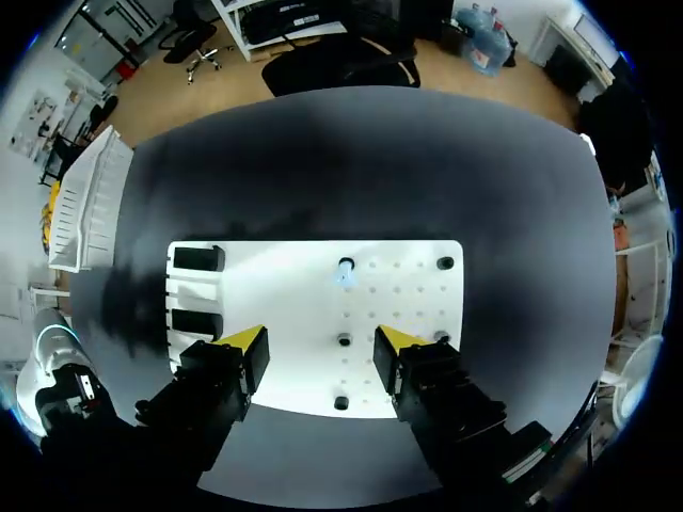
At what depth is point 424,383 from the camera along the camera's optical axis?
7.0 centimetres

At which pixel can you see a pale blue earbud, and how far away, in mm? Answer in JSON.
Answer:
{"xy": [344, 272], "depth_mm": 173}

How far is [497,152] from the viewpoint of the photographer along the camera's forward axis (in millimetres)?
180

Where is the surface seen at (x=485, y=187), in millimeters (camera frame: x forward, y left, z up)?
(178, -153, 61)

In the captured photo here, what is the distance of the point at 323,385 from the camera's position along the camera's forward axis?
16.9cm

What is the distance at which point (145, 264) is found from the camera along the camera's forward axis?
22.5cm

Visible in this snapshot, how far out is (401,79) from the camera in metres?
0.593

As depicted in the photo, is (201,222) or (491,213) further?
(201,222)

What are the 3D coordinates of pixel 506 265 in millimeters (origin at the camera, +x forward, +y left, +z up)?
(164, -167, -15)

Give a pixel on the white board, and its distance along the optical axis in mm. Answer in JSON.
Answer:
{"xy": [279, 289], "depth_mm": 187}

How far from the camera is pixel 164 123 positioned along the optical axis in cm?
130.3

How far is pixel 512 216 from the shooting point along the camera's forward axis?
0.169m

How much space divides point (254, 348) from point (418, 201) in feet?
0.562

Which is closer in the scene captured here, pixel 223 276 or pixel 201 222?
pixel 223 276

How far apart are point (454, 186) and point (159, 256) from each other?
336 mm

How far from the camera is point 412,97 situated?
205 mm

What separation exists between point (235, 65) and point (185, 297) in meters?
2.013

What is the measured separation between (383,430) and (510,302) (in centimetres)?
17.1

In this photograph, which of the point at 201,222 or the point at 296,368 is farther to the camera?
the point at 201,222
